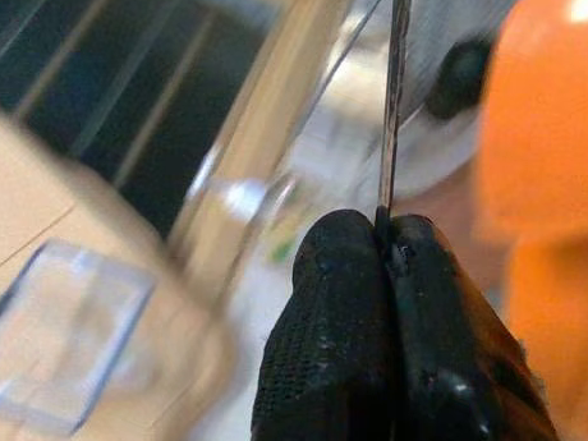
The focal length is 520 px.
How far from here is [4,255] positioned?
1.526 feet

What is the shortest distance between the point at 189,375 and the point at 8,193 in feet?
0.769

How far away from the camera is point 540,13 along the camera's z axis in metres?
0.246

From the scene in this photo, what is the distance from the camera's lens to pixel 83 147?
0.585 meters

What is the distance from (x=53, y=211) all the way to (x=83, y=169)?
101 mm

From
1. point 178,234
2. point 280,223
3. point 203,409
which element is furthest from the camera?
point 178,234

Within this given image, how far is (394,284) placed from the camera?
7.2cm

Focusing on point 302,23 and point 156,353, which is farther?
point 302,23

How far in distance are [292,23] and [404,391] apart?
0.677 meters

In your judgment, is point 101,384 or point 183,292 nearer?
point 101,384

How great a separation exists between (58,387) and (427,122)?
341 mm

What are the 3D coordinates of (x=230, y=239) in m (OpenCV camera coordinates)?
(-0.062, 0.019, 0.525)

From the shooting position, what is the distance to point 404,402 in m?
0.060

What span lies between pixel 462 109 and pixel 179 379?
0.316m

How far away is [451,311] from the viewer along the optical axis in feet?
0.206

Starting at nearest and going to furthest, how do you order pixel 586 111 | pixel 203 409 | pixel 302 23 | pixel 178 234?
1. pixel 586 111
2. pixel 203 409
3. pixel 178 234
4. pixel 302 23

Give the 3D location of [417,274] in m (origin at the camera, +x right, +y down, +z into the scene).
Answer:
(0.017, 0.007, 0.070)

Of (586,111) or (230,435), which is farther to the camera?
(230,435)

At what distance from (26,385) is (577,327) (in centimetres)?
37.8

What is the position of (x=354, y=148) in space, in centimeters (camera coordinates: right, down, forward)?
(6.5, -7.6, 54.9)

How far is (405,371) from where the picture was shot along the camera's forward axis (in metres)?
0.061

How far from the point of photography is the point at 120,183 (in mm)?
577

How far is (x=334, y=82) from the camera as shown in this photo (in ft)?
1.584
